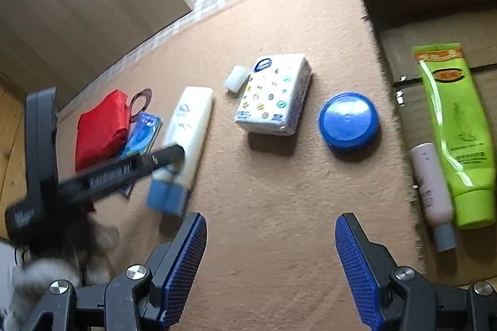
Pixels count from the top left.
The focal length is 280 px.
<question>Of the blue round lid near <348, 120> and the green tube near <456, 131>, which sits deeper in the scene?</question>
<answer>the blue round lid</answer>
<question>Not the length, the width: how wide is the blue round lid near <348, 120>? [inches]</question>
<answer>about 1.9 inches</answer>
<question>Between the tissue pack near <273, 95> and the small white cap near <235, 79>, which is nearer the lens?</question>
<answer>the tissue pack</answer>
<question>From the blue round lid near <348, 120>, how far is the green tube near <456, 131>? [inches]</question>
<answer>about 3.4 inches</answer>
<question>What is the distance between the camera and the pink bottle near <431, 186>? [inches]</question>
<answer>about 6.1 inches</answer>
